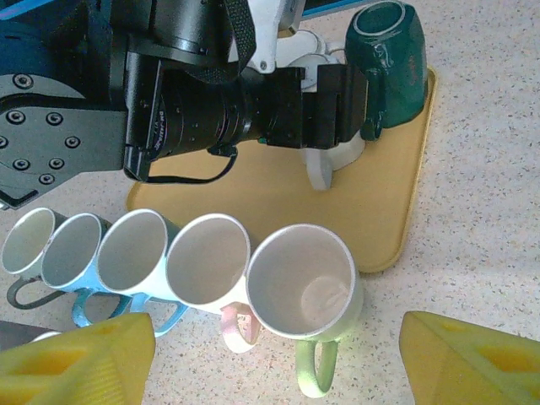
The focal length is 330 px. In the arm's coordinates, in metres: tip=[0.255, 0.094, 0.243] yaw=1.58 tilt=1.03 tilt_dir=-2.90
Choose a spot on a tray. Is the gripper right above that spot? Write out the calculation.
Tray: pixel (253, 181)
Where the gripper would land: (373, 373)
Error right in the picture ≈ -0.113 m
Error up in the picture ≈ 0.220 m
Picture right, in the arm's axes = (cos(yaw), sin(yaw)) = (cos(1.58), sin(1.58)) = (-0.009, 1.000)
Picture up, in the arm's axes = (-sin(yaw), cos(yaw)) = (-1.000, -0.009)
Move = error right * picture right + error up * picture up = -0.113 * (-0.009, 1.000) + 0.220 * (-1.000, -0.009) = (-0.219, -0.115) m
Goal = tip + move = (0.255, 0.094) + (-0.219, -0.115) = (0.036, -0.021) m
Length of the move = sqrt((-0.219)^2 + (-0.115)^2) = 0.247 m
Lined up (within 0.02 m)? 0.247 >= 0.02, so no
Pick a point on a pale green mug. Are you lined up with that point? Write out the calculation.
Pale green mug: pixel (303, 283)
Where the gripper would land: (373, 373)
Error right in the picture ≈ -0.054 m
Error up in the picture ≈ 0.083 m
Picture right, in the arm's axes = (cos(yaw), sin(yaw)) = (cos(1.58), sin(1.58)) = (-0.009, 1.000)
Picture up, in the arm's axes = (-sin(yaw), cos(yaw)) = (-1.000, -0.009)
Move = error right * picture right + error up * picture up = -0.054 * (-0.009, 1.000) + 0.083 * (-1.000, -0.009) = (-0.083, -0.055) m
Goal = tip + move = (0.255, 0.094) + (-0.083, -0.055) = (0.172, 0.039) m
Length of the move = sqrt((-0.083)^2 + (-0.055)^2) = 0.100 m
Lined up (within 0.02 m)? 0.100 >= 0.02, so no
